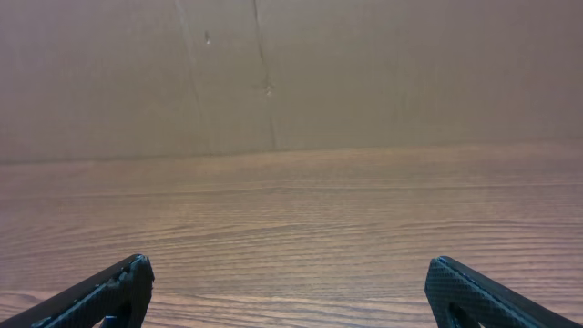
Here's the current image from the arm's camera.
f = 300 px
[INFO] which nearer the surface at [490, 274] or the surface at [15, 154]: surface at [490, 274]
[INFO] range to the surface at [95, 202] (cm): 52
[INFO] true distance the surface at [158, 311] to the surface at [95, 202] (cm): 31
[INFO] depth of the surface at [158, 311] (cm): 30
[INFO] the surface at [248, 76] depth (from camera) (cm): 58
